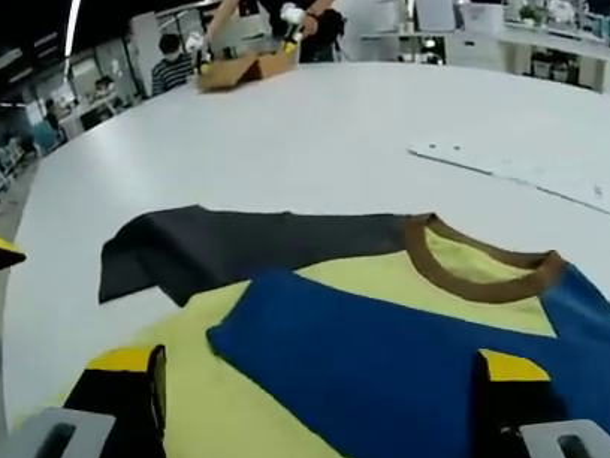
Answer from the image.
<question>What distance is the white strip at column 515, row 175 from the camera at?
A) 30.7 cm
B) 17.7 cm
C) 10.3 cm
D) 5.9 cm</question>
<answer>A</answer>
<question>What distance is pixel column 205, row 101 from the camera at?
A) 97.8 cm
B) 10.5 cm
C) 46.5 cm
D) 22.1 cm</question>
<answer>A</answer>
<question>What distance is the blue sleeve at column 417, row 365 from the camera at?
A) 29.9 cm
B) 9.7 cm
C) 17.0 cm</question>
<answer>C</answer>
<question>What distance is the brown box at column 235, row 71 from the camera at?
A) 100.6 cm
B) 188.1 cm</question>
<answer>A</answer>
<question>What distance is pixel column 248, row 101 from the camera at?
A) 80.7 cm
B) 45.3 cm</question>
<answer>A</answer>
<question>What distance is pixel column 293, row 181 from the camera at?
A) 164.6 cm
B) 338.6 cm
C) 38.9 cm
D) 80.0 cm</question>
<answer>C</answer>
